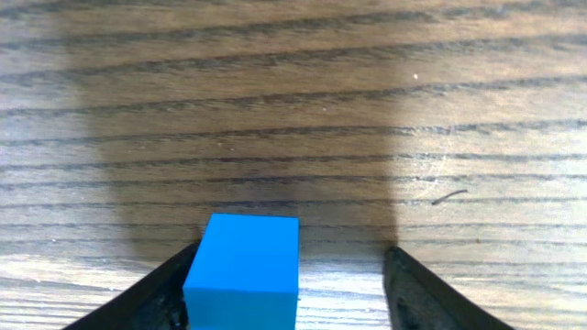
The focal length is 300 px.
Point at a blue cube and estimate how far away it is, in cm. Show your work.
Location: (241, 289)
Opposite edges: (190, 271), (298, 271)
Size in pixels = 298 - 190 = 108 px
Actual size ≈ 2.5 cm
Depth = focal length × actual size / size in pixels = 300 × 2.5 / 108 = 6.9 cm
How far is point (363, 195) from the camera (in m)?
0.088
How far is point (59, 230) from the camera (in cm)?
9.5
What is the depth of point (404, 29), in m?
0.067
